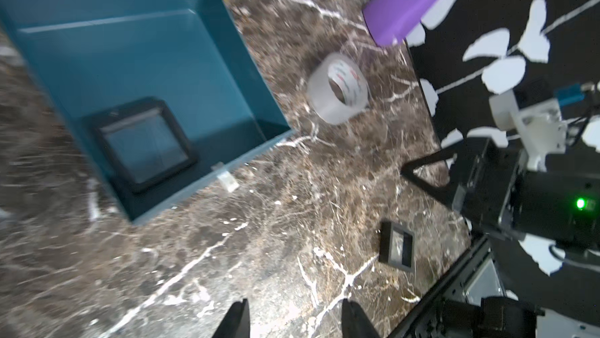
how much do we shift the wrist sideways to center the fingers on the tape roll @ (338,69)
Answer in a sentence.
Answer:
Measured left/right from the fingertips, the tape roll sits 6.8 cm to the right.
Project the fingertip-to-tape roll vector onto the approach axis: how long is it? Answer in a sentence.
Answer:
Along the tool axis, the tape roll sits beyond the tool tip by 37.7 cm.
